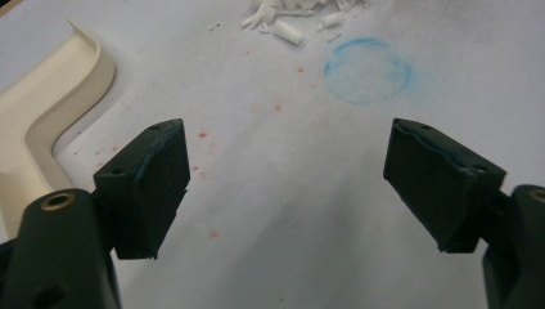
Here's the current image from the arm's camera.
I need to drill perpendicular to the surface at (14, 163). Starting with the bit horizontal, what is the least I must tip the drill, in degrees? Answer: 86 deg.
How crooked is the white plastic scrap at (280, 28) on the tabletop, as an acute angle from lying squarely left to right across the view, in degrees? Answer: 51 deg.
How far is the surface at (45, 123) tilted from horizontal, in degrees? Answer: 89 deg.
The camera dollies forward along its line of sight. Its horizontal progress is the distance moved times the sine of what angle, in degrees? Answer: 32 deg.
